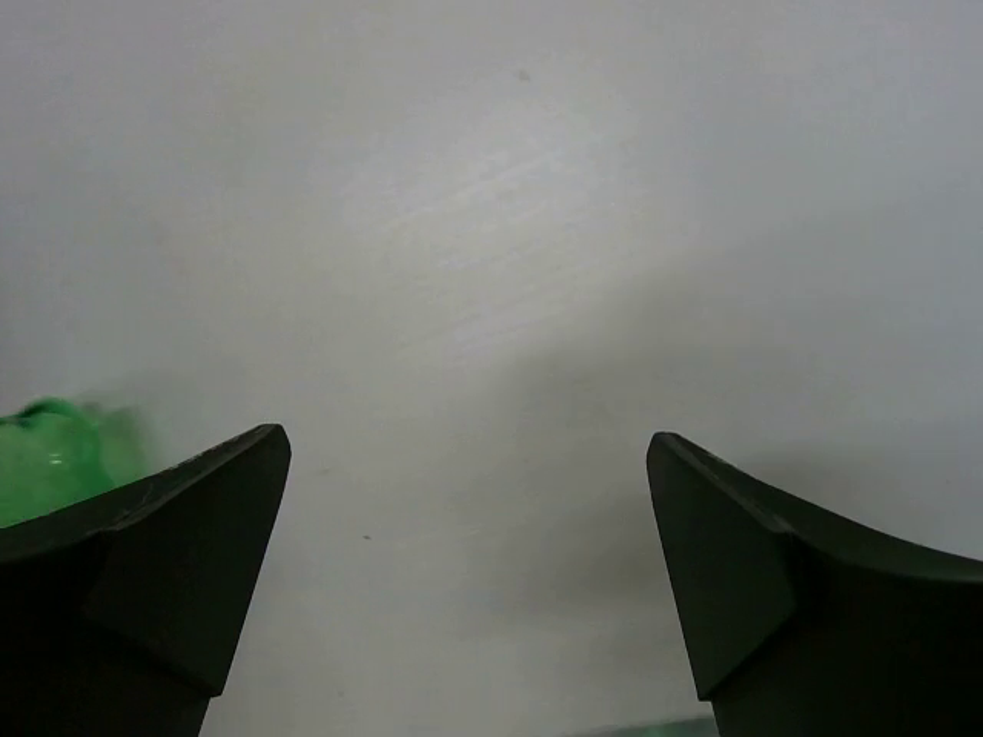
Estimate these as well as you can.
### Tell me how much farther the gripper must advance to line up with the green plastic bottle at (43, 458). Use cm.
6.8 cm.

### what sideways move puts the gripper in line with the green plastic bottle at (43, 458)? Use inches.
Left: 8.3 in.

